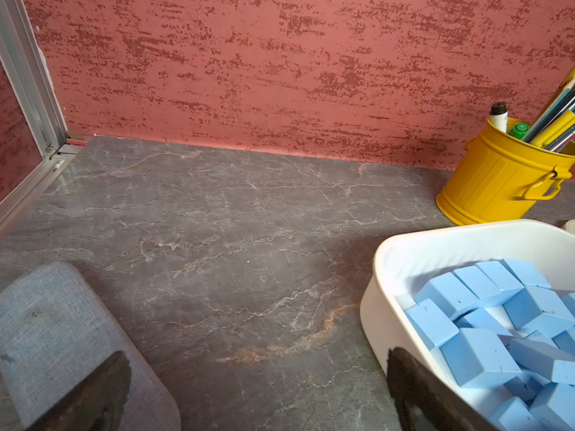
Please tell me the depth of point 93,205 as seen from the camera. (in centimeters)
That's 26.8 centimeters.
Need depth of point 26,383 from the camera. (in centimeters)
Looks like 13.0 centimeters.
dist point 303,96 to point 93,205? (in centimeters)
I get 31.6 centimeters.
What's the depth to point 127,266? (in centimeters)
It's 22.6 centimeters away.
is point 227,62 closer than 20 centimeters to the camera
Nope.
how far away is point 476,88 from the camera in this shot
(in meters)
It's roughly 0.432 meters from the lens.
